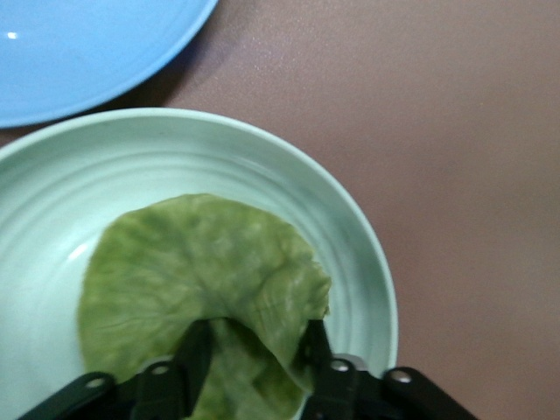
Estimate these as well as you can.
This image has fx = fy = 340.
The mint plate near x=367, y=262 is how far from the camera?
Around 16.2 centimeters
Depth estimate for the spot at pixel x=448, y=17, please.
Around 18.3 centimeters
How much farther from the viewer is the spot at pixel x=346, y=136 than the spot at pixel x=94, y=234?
Around 3.6 centimeters
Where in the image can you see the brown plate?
Brown plate not visible
